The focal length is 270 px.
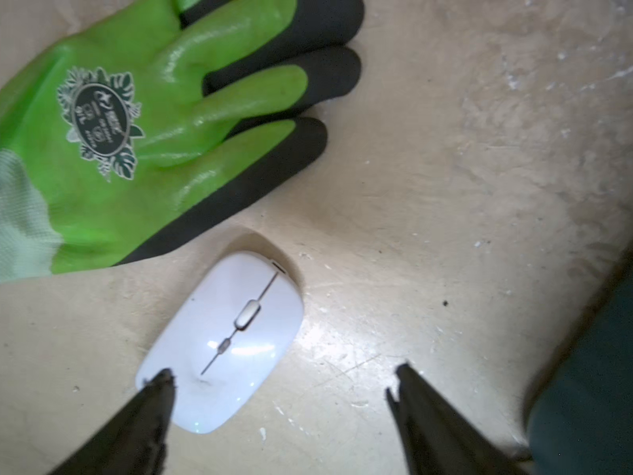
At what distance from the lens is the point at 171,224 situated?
121 millimetres

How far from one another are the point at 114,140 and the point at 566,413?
0.815 ft

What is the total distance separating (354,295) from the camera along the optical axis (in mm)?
152

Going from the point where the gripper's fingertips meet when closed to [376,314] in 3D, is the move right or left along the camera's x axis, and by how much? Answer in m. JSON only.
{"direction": "right", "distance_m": 0.042}

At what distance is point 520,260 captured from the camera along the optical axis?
5.96 inches

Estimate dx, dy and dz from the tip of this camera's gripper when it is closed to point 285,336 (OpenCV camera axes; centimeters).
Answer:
(-0.7, -0.2, 4.0)

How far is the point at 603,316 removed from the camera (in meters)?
0.150

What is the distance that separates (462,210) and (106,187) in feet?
0.580

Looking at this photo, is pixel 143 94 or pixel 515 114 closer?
pixel 143 94

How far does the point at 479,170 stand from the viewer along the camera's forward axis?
14.2cm

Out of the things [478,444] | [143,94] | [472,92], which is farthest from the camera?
[472,92]

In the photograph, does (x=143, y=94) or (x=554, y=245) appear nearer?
(x=143, y=94)

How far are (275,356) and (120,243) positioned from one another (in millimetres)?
95

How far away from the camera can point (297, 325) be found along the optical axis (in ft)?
0.452

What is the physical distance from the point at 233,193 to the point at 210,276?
4.1cm

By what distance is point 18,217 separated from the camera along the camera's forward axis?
116mm

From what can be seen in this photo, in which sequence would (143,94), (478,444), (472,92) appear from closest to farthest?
(478,444)
(143,94)
(472,92)

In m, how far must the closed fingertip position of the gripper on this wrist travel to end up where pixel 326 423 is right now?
0.096

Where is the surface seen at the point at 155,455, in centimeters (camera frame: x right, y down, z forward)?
(-5.0, 6.3, 7.9)

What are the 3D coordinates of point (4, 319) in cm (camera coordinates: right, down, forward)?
(-19.3, 4.8, 14.5)

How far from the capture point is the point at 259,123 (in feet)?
0.379

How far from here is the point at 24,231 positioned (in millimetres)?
119

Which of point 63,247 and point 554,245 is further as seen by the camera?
point 554,245

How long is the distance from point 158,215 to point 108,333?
0.290 feet

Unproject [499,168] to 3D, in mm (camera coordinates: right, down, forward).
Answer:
(90, -32, 142)

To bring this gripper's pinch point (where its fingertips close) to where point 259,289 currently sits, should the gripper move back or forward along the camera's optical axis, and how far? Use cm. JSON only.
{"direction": "forward", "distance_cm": 3.4}

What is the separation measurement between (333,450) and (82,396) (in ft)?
0.543
